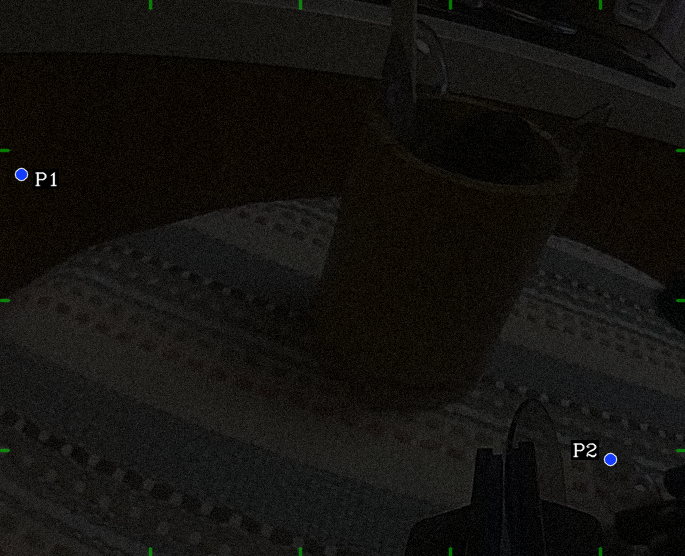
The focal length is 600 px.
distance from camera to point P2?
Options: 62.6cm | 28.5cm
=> 28.5cm
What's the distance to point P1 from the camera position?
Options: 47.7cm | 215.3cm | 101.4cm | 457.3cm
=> 47.7cm
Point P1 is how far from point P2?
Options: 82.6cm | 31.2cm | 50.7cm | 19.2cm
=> 50.7cm
